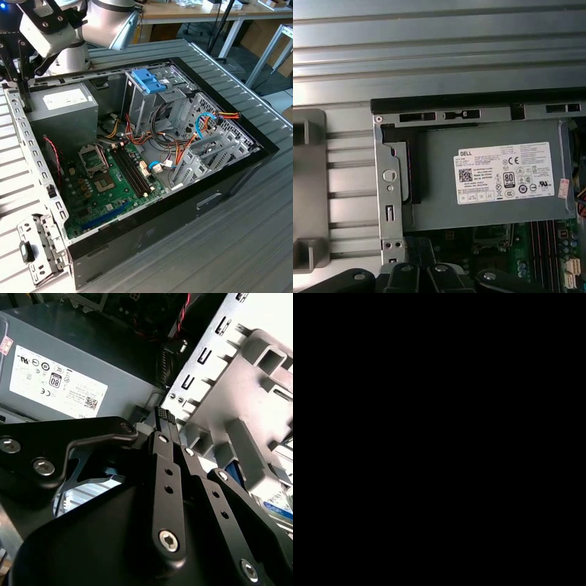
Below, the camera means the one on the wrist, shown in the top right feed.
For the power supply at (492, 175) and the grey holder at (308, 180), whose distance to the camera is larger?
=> the grey holder
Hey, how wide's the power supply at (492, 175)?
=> 7.9 cm
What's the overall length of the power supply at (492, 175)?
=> 12.1 cm
